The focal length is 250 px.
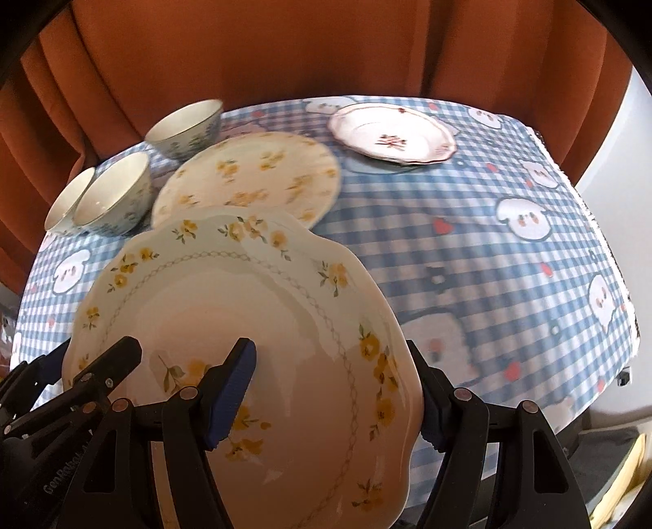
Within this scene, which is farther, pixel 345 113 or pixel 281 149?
pixel 345 113

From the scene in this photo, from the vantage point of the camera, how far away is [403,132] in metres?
0.314

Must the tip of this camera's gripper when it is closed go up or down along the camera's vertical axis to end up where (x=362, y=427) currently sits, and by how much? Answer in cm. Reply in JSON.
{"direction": "down", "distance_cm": 2.7}

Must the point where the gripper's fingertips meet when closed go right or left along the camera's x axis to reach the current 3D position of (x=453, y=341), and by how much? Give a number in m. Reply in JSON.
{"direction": "right", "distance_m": 0.106}

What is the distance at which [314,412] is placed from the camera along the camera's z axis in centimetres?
10.7

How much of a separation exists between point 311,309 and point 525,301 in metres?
0.226

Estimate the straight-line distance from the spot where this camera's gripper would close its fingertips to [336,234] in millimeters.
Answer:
132

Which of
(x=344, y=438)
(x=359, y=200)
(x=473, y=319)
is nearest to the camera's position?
(x=344, y=438)

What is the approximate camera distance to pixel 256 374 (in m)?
0.118

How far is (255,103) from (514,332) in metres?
0.533

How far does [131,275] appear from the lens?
0.429 ft

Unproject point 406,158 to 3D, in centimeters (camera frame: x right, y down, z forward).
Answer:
(9.6, -14.1, 25.8)

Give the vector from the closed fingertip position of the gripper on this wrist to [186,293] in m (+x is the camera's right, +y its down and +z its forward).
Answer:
(-0.085, -0.028, 0.007)

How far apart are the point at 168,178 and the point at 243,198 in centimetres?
16.2

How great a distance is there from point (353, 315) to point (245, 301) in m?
0.062

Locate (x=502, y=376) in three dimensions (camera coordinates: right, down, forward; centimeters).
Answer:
(15.6, 8.5, 16.6)

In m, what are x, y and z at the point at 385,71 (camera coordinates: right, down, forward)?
(0.113, -0.382, 0.332)

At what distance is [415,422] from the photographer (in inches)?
2.83

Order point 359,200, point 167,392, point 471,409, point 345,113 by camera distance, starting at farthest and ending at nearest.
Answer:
point 345,113
point 359,200
point 167,392
point 471,409

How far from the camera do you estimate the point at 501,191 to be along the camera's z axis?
0.886 feet

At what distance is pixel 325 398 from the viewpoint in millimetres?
107

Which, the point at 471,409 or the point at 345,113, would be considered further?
the point at 345,113

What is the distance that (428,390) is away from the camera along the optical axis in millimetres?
77

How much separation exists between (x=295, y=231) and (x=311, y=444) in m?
0.103

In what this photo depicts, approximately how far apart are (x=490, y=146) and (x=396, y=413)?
469 millimetres

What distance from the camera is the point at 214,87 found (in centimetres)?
32.6
